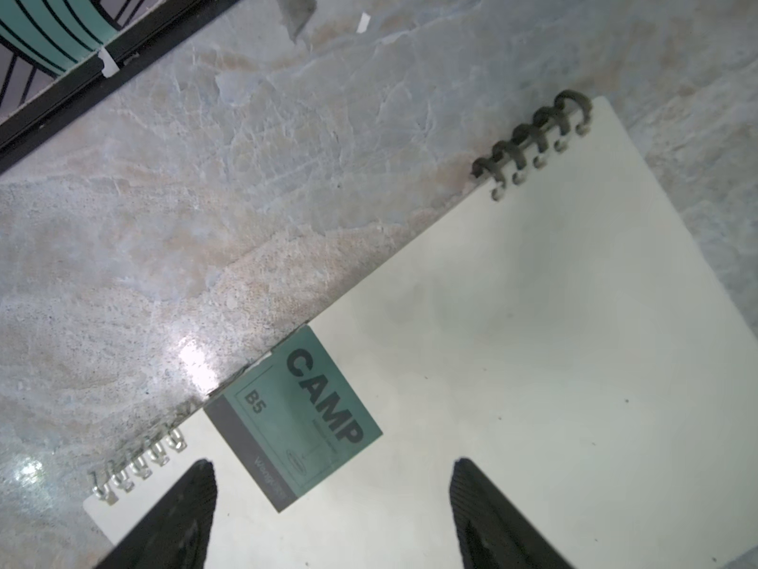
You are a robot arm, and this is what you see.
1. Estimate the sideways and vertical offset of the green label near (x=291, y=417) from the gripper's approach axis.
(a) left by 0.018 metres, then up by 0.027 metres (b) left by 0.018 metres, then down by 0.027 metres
b
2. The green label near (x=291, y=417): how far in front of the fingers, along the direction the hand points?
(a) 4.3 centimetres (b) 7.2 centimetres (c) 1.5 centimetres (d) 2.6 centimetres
a
